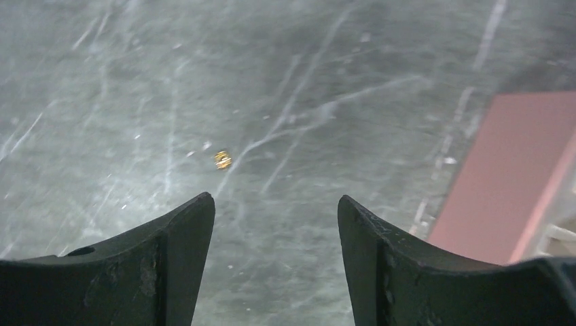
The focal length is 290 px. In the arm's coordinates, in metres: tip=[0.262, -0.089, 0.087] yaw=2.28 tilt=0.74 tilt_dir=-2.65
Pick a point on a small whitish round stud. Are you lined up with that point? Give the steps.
Small whitish round stud: at (223, 159)
Where the gripper would land if lowered straight down: (259, 169)
Error right in the image ≈ -0.028 m
Error up in the image ≈ 0.008 m
Image right, in the arm's axes = (cos(yaw), sin(yaw)) = (cos(2.28), sin(2.28)) = (-0.651, 0.759)
Image up, in the arm's axes = (-sin(yaw), cos(yaw)) = (-0.759, -0.651)
Move = error right × image right + error up × image up = -0.028 × (-0.651, 0.759) + 0.008 × (-0.759, -0.651) = (0.012, -0.026) m
New position = tip + move = (0.262, -0.089) + (0.012, -0.026) = (0.274, -0.115) m
Length of the move = √(0.012² + (-0.026)²) = 0.029 m
Lined up (within 0.02 m)? 0.029 ≥ 0.02, so no
